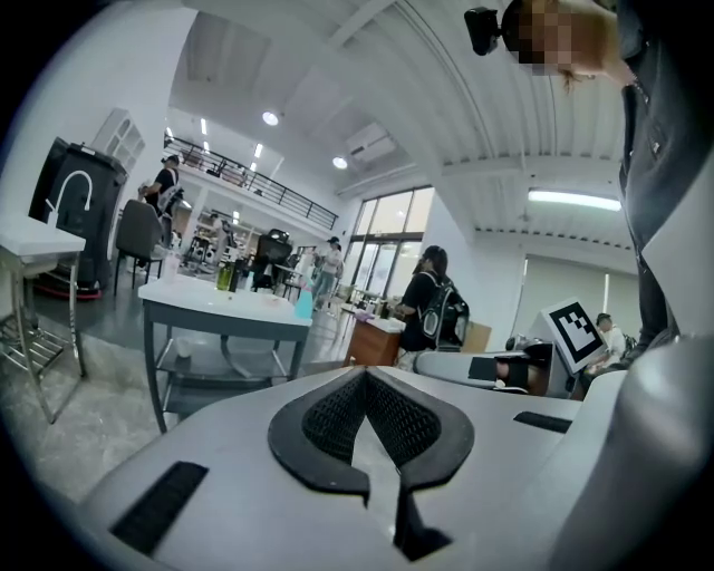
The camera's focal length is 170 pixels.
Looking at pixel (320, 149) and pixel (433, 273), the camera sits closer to pixel (433, 273).
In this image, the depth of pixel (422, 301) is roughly 1.25 meters.
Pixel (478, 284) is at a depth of 2.98 meters.
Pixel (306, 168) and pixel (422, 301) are 6.76 meters apart.
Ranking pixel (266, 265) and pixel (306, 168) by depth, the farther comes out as pixel (306, 168).
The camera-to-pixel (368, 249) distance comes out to 5.77 meters.
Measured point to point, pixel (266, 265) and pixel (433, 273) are 2.05 meters apart.
